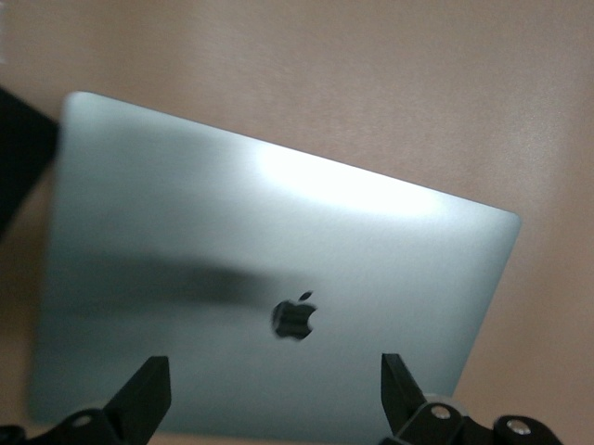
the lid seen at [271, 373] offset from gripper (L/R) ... 1.0 centimeters to the left
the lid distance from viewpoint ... 25.5 centimeters
